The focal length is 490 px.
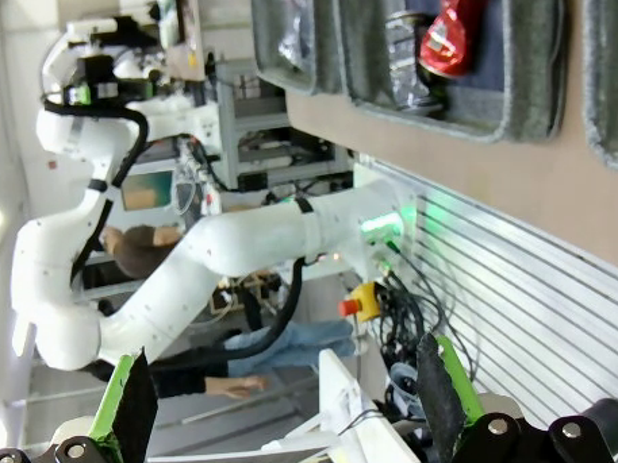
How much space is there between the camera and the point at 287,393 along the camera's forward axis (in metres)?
4.264

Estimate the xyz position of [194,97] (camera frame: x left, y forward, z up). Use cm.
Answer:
(61.9, 258.2, 73.1)

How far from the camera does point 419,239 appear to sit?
91.2 centimetres

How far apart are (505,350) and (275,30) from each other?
2.301ft

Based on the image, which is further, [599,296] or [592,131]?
[599,296]

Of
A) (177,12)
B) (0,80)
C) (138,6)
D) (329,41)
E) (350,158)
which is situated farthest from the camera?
(138,6)

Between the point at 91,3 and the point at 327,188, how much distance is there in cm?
384.9

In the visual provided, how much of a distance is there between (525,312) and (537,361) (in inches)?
3.01

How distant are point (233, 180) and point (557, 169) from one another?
216.3 cm

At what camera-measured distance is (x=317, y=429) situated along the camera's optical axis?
1.263m

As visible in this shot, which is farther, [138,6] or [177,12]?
[138,6]

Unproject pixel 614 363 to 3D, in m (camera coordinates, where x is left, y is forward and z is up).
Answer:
(-0.390, 0.529, -0.166)

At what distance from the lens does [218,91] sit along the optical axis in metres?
2.149

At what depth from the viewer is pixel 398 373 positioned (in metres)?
0.980

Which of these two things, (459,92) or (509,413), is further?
(459,92)

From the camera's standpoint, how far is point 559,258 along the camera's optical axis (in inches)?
23.89

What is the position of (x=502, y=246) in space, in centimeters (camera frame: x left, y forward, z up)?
(-29.3, 71.1, -2.3)

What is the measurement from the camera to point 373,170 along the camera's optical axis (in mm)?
1027

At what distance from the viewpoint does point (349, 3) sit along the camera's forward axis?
0.565 metres

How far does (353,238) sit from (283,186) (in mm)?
1930

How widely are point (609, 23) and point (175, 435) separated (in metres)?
4.317

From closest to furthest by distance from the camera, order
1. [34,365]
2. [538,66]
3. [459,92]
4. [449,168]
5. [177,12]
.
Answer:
[538,66], [459,92], [449,168], [177,12], [34,365]

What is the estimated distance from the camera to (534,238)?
0.643 m
